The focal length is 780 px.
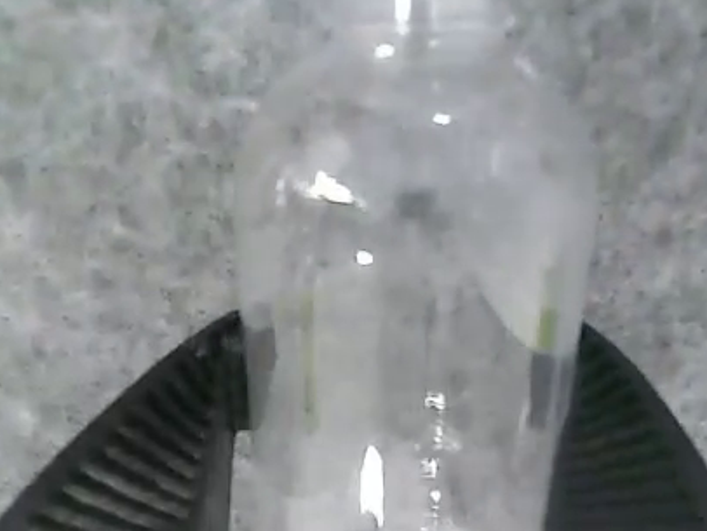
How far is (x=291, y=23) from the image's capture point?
0.362 feet

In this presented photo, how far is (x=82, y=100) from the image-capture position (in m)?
0.12

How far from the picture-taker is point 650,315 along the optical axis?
13.1 centimetres

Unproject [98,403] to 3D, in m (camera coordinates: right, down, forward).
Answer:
(-0.045, 0.024, 0.141)

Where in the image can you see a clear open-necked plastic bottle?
(411, 225)

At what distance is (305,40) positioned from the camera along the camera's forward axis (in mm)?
109

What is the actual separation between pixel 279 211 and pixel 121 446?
38mm

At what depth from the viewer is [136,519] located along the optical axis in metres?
0.09

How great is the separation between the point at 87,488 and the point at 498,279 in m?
0.06

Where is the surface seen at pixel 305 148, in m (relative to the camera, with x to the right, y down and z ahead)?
(-0.007, -0.016, 0.110)

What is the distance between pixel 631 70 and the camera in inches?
4.44

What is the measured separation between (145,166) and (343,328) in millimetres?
39

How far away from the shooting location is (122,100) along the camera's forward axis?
11.6 centimetres

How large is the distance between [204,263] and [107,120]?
0.03 meters

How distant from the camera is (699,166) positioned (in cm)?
11.9
